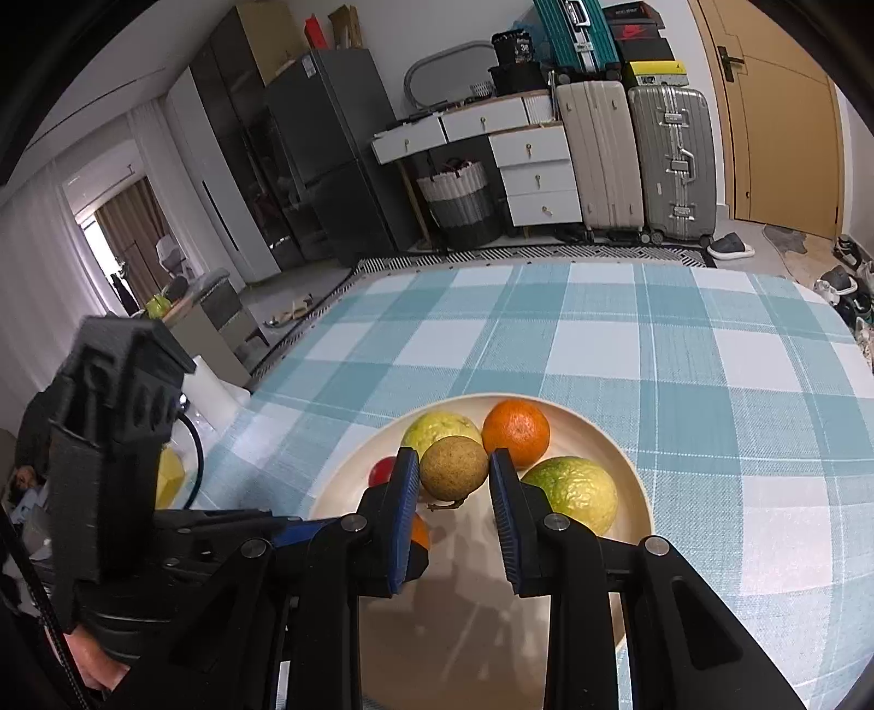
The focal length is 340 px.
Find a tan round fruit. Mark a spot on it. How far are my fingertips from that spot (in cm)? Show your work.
Where the fingertips would meet: pixel (456, 470), depth ≈ 12.9 cm
Tan round fruit: pixel (453, 467), depth ≈ 11.5 cm
Ahead = object depth - fingertip depth = 11.5 - 12.9 = -1.4 cm
Right of the fingertips ≈ -0.1 cm
Down from the fingertips ≈ -0.5 cm
Total distance = √(ahead² + right² + down²) = √((-1.4)² + (-0.1)² + (-0.5)²) = 1.5 cm
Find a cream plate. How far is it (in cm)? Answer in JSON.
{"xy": [453, 642], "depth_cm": 13.4}
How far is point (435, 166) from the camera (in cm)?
179.3
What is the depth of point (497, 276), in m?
0.41
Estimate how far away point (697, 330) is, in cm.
23.9
